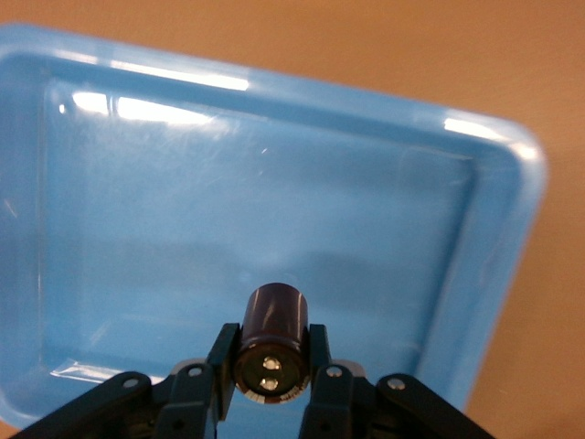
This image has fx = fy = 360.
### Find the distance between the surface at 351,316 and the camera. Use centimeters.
25.8 centimeters

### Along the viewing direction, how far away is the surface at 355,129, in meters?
0.220 meters

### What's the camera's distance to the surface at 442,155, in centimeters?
22.8 centimeters

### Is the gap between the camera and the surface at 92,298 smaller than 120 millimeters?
no

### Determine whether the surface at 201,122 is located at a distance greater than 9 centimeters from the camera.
yes

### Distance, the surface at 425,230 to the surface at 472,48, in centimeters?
11.6 centimeters

